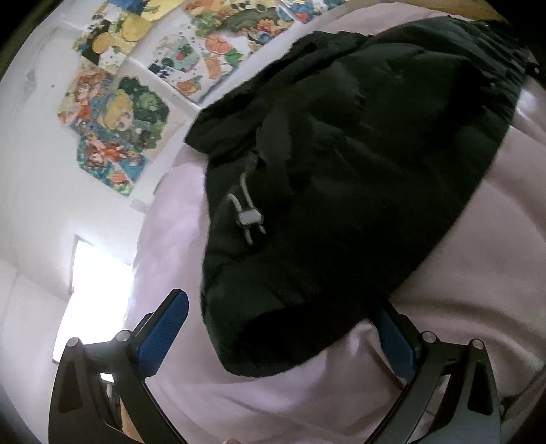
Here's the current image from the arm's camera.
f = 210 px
pixel (347, 377) depth (from camera) - 0.073 meters
spatial distance pixel (347, 377) to pixel (116, 197) - 1.084 meters
depth excess of pixel (218, 163) over pixel (341, 392) - 0.273 meters
depth to pixel (416, 211) - 0.074 meters
pixel (225, 70) observed depth - 0.577 meters
pixel (116, 197) distance from lens - 0.781 meters
